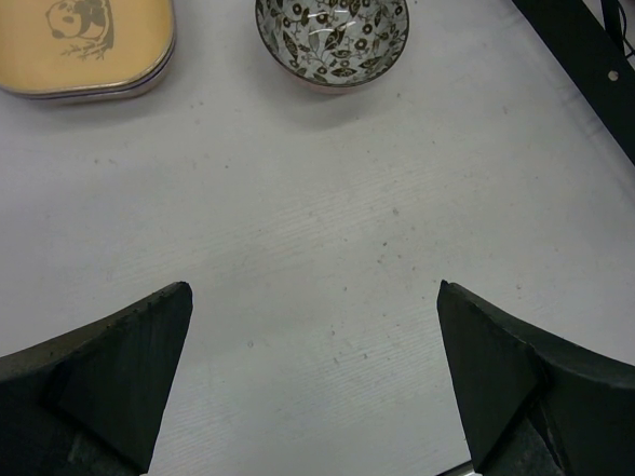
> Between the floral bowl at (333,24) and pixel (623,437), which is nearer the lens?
pixel (623,437)
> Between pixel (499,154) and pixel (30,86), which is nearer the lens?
pixel (30,86)
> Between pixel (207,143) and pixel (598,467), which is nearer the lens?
pixel (598,467)
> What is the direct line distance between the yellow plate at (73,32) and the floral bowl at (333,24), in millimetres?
210
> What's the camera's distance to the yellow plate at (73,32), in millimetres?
342
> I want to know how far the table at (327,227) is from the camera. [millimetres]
348
